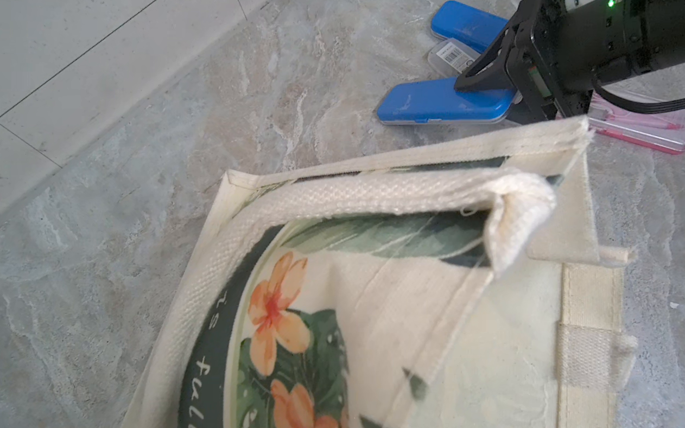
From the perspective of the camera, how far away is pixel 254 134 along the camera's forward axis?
18.13 inches

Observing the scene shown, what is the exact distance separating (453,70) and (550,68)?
0.626 feet

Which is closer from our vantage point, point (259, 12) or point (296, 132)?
point (296, 132)

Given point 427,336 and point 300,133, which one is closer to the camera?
point 427,336

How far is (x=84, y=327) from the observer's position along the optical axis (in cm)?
39.2

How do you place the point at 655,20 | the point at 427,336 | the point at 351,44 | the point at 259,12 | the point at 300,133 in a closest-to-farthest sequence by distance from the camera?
the point at 427,336 < the point at 655,20 < the point at 300,133 < the point at 351,44 < the point at 259,12

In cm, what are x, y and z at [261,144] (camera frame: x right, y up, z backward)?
(-9.6, 7.7, -45.2)

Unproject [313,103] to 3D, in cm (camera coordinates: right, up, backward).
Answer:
(-3.5, 12.7, -46.6)

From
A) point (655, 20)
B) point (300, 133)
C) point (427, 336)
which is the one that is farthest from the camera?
point (300, 133)

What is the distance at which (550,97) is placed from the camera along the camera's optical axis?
27.9 centimetres

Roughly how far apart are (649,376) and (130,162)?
1.927ft

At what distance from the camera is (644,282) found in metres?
0.316

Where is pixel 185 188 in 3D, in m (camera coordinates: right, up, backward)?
(-0.183, 0.027, -0.445)

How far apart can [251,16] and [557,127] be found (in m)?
0.541

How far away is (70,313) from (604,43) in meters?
0.535

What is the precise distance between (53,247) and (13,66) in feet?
0.623

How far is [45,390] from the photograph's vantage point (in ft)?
1.217

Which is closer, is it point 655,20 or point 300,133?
point 655,20

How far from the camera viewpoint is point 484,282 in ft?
0.275

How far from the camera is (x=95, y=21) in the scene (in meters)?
0.458

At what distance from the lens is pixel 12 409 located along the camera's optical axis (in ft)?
1.209

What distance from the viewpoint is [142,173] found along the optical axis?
1.527 ft

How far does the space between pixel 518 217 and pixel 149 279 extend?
1.338 feet
